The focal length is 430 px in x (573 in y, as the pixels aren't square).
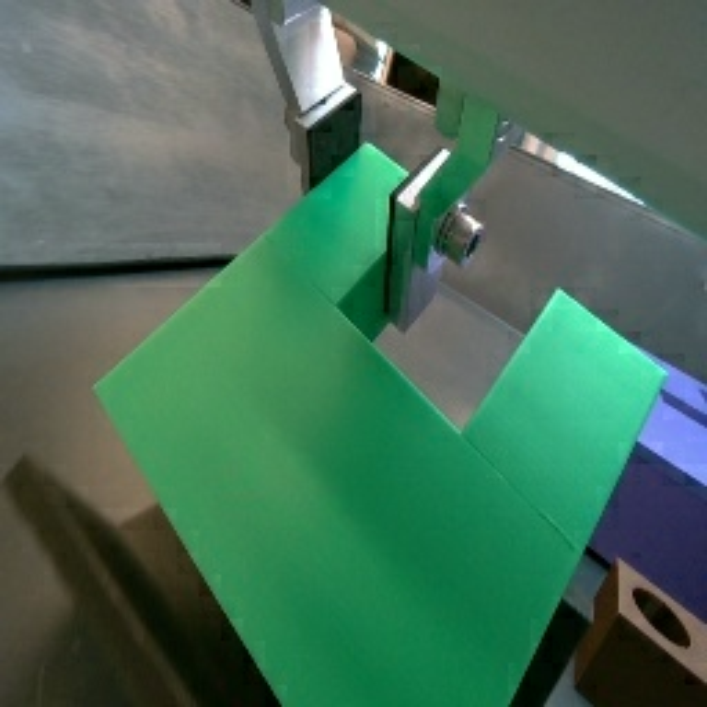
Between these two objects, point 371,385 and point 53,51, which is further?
point 53,51

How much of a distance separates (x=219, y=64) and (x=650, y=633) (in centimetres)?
41.4

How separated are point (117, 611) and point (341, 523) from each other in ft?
0.147

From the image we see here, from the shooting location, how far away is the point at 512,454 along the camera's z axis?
3.71 inches

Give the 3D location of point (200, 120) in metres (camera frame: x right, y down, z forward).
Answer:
(-0.117, -0.140, 0.344)

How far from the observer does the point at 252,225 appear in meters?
0.362

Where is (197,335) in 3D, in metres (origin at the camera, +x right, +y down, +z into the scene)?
(-0.038, -0.003, 0.110)

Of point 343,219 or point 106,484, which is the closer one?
point 343,219

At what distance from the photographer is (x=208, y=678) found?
0.110 metres

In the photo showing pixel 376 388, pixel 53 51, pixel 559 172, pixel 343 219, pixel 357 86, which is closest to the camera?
pixel 376 388

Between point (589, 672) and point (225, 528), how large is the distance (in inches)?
5.60

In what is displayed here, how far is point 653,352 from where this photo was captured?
17.50 inches

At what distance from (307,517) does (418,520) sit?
0.023m

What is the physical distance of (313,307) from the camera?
0.112 m

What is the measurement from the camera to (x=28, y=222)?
22.6 cm

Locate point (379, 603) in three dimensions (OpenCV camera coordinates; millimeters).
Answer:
(7, 36, 82)

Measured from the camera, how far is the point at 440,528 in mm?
88

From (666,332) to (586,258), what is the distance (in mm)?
98

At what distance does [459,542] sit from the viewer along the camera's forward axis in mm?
87

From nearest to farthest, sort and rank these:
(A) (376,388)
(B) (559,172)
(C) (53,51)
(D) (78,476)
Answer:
(A) (376,388) → (D) (78,476) → (C) (53,51) → (B) (559,172)

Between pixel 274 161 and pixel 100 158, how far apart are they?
0.565 feet

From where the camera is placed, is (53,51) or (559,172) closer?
(53,51)

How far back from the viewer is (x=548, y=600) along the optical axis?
8.2cm
